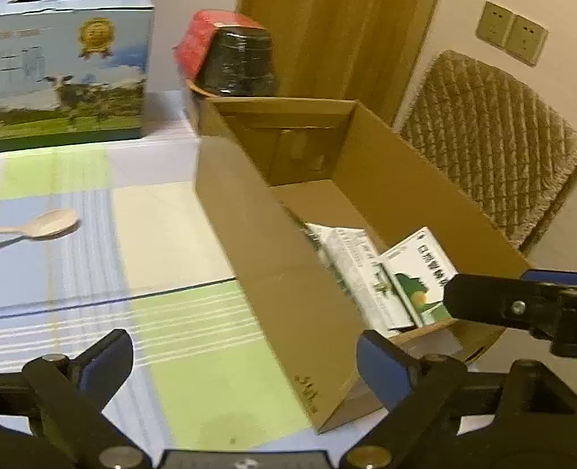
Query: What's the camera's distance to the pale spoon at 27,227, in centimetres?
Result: Its depth is about 39.6 centimetres.
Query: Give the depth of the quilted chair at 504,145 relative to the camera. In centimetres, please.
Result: Maybe 76.0 centimetres.
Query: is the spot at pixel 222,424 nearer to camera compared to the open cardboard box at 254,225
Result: Yes.
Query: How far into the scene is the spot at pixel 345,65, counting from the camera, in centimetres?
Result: Maybe 89.0 centimetres.
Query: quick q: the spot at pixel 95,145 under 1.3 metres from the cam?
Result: Yes.
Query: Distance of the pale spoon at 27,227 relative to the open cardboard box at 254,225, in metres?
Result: Just about 0.252 metres.
